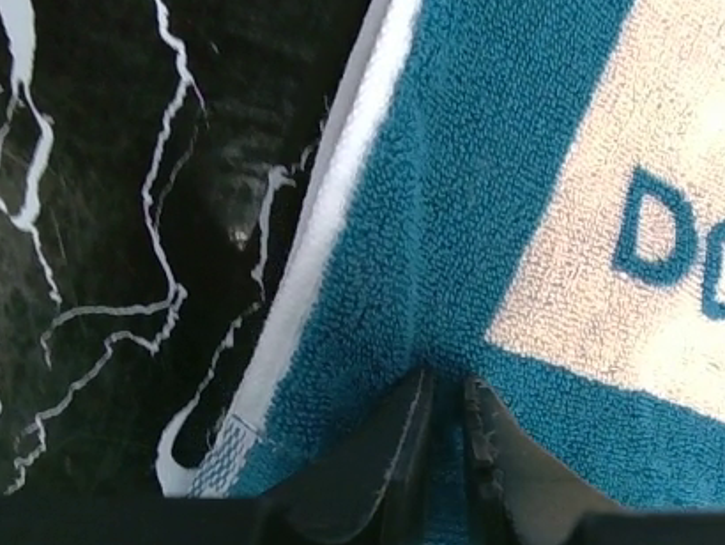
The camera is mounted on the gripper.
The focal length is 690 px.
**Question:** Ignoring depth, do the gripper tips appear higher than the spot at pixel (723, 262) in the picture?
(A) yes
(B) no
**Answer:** (B) no

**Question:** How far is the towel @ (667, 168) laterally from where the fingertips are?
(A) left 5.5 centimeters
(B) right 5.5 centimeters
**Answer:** (B) right 5.5 centimeters

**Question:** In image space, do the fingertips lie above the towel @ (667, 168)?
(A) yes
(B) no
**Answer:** (B) no

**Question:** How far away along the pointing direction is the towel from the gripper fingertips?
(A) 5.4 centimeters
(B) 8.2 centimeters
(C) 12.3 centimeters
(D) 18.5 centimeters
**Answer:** (A) 5.4 centimeters

